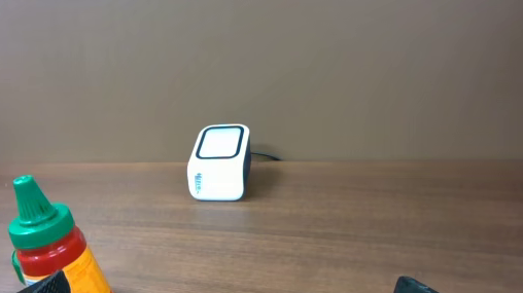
Prompt: If both were identical tools, which would look larger to this wrist camera, the white cube scanner or the bottle at x=51, y=249?
Response: the bottle

Prompt: If a tool sweeps the white cube scanner leftward in the camera image, does the white cube scanner get closer to the bottle at x=51, y=249?
Response: yes

Prompt: Which gripper side, right or left, should face away from the bottle at x=51, y=249 for a sideways push, as the camera sees it?
Response: right

Prompt: Pulled directly away from the camera, would the bottle at x=51, y=249 lead the way ahead of the white cube scanner?
Response: no

